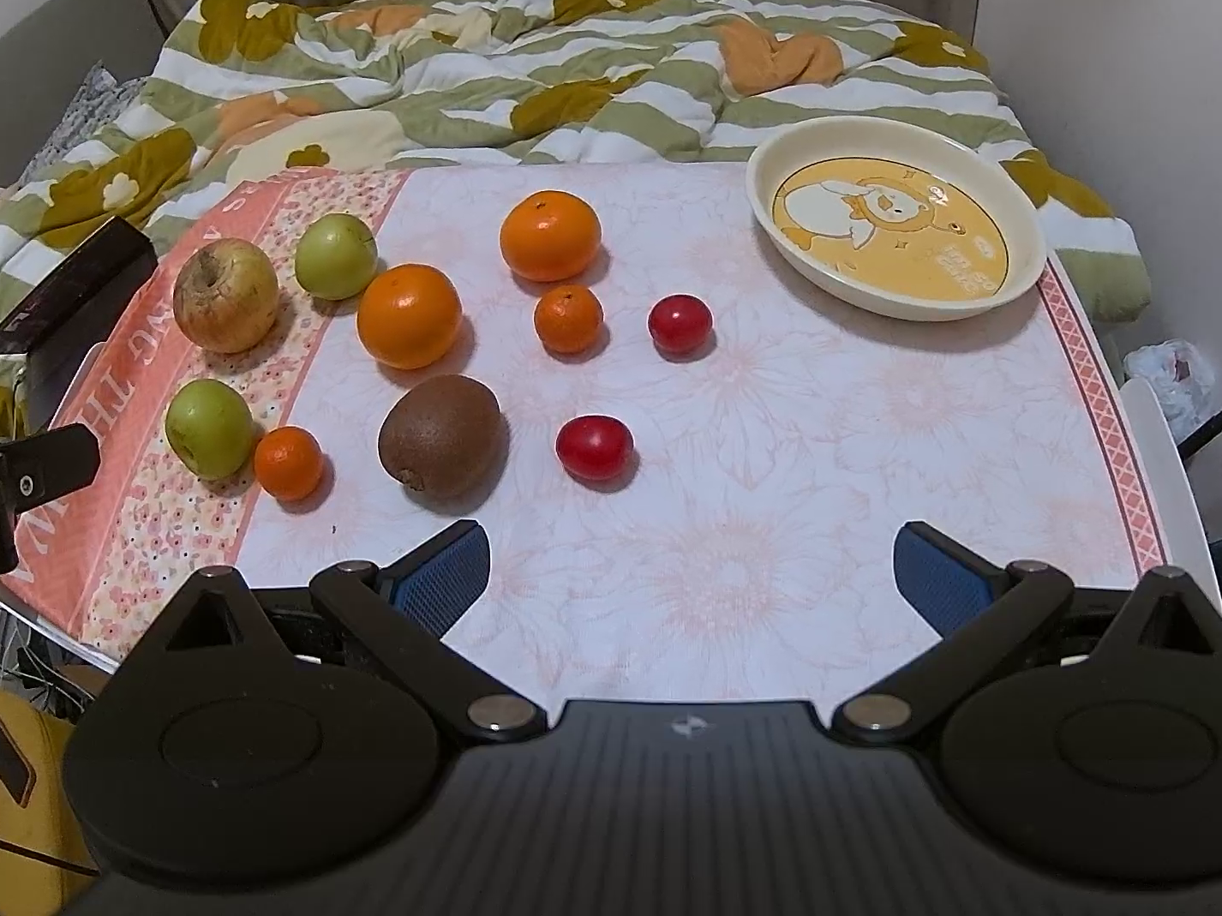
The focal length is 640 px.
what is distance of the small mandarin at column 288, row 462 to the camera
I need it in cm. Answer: roughly 26 cm
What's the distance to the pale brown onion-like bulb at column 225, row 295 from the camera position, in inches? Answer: roughly 12 in
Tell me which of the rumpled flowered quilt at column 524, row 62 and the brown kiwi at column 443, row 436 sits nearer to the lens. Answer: the brown kiwi
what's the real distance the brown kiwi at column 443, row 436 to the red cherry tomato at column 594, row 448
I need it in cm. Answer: roughly 7 cm
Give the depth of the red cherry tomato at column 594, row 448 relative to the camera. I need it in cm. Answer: roughly 28 cm
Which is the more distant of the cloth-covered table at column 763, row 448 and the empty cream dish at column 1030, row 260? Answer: the empty cream dish
